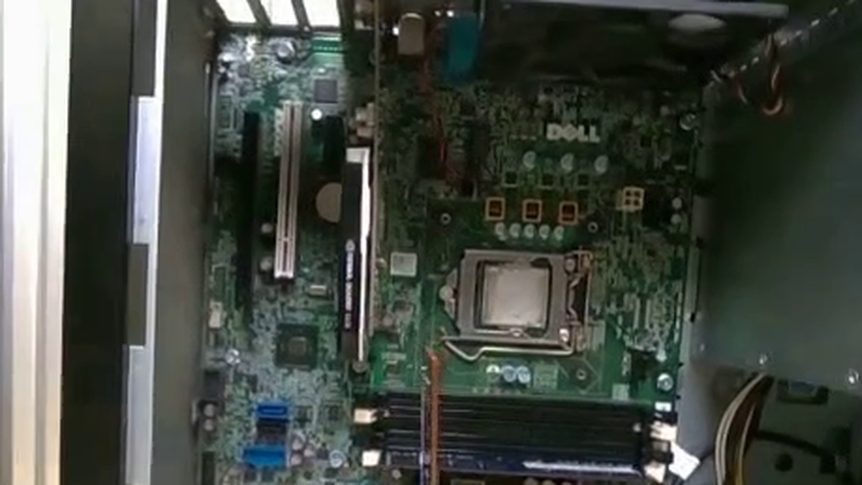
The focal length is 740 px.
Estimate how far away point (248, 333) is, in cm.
38.5
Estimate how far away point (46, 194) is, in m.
0.390
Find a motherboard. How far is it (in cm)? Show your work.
Position in the image: (511, 217)
Edges: (207, 268), (683, 294)
Apparent span = √((683 − 207)² + (294 − 268)²) = 477 px
Physical span ≈ 24.4 cm
Depth = focal length × physical span / apparent span = 740 × 24.4 / 477 = 37.9 cm
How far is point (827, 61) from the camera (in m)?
0.276
